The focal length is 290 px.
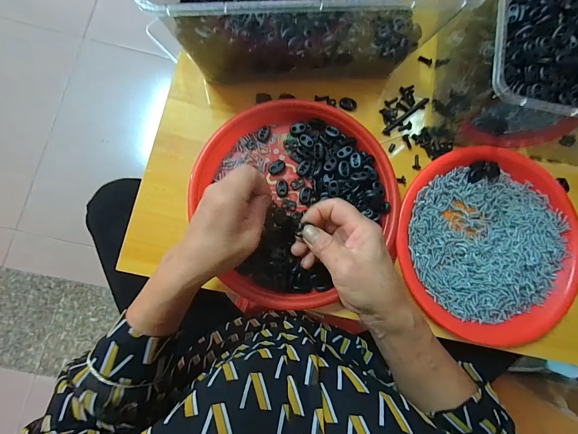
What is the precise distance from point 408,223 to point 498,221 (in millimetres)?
120

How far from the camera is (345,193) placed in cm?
33.9

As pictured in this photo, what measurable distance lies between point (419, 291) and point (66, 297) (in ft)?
3.00

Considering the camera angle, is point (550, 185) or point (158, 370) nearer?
point (158, 370)

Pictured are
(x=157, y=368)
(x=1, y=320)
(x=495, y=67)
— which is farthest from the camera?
(x=1, y=320)

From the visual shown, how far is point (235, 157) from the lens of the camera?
1.163ft

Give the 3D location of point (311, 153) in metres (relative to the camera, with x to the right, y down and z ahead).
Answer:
(0.028, -0.079, 0.354)

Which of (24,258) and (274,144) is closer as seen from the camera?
(274,144)

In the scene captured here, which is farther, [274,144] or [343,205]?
[274,144]

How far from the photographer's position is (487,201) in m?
0.36

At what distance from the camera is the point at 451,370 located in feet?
0.90

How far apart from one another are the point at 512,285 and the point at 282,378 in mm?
292

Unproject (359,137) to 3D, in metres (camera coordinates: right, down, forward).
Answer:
(0.086, -0.098, 0.350)

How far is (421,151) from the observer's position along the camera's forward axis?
373mm

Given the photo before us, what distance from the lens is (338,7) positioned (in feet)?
0.76

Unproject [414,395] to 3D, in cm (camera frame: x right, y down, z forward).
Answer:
(12.3, 17.3, 28.9)

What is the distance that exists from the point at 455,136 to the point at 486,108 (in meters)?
0.04

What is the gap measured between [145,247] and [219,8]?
264 millimetres

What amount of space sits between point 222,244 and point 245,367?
9.7 centimetres

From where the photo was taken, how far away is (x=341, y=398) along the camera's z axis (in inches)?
8.52

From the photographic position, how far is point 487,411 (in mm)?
279

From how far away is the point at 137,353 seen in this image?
0.835ft

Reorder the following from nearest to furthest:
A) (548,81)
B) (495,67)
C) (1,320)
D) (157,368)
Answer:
(495,67), (157,368), (548,81), (1,320)
